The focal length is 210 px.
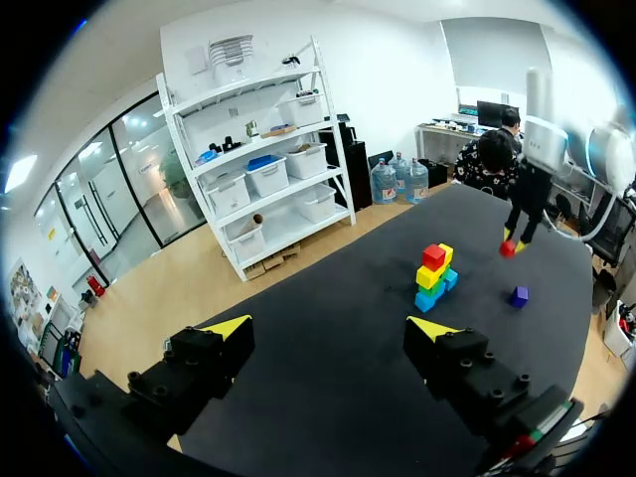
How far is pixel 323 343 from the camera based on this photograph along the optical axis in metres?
0.349

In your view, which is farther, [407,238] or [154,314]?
[154,314]

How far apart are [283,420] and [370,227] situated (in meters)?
1.724

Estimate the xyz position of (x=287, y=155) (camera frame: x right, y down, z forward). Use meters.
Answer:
(-0.308, -0.674, 1.498)

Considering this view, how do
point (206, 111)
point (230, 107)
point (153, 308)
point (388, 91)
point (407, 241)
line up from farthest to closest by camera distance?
1. point (388, 91)
2. point (153, 308)
3. point (230, 107)
4. point (206, 111)
5. point (407, 241)

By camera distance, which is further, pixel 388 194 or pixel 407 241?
pixel 388 194

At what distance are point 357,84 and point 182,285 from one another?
8.921 ft

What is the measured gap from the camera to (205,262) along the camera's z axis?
191.9 cm

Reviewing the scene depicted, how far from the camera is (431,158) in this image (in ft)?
8.476

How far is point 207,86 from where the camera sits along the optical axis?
3.653 ft

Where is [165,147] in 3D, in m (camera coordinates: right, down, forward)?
(-2.073, -1.219, 1.867)

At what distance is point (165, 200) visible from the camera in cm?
220.2

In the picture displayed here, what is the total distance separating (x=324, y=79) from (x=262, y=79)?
0.442 meters

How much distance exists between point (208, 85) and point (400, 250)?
1.818 m

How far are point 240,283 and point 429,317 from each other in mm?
1554

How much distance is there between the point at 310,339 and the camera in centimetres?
36.0

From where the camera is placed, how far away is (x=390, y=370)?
0.282m

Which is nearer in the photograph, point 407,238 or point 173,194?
point 407,238

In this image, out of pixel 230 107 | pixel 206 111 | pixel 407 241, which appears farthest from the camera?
pixel 230 107

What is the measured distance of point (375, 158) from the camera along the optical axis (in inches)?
85.78

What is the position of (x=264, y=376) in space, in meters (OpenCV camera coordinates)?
(-0.112, 0.238, 0.307)

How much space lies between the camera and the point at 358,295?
1.389 feet

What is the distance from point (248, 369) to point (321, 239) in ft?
5.099
